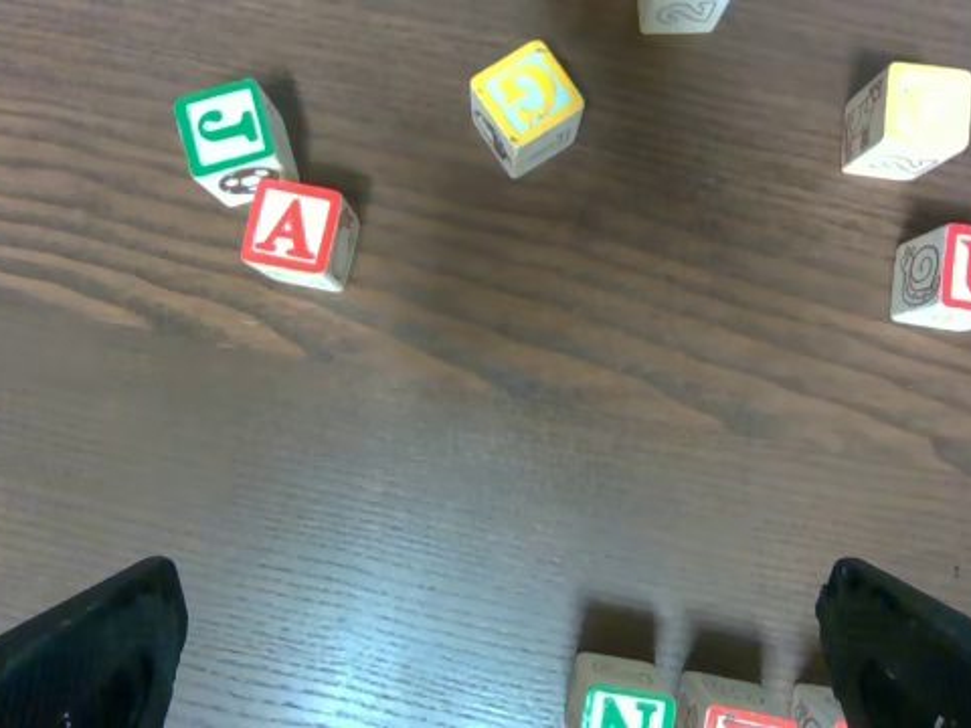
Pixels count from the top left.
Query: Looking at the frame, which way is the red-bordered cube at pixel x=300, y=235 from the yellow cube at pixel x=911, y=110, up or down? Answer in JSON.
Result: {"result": "down"}
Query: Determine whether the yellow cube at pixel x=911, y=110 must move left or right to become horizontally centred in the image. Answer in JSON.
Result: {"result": "left"}
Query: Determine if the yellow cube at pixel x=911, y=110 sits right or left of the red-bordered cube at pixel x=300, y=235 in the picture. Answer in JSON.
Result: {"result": "right"}
